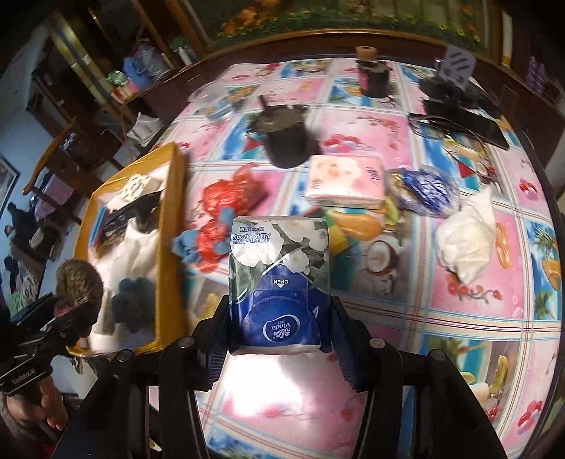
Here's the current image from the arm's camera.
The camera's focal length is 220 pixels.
<question>With the gripper camera view in mind, would the tissue pack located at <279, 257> be narrower than 0.03 m?</question>
<answer>No</answer>
<question>With respect to the white cloth located at <465, 236>, is the tissue pack on the right or the left as seen in the photo?</question>
<answer>Left</answer>
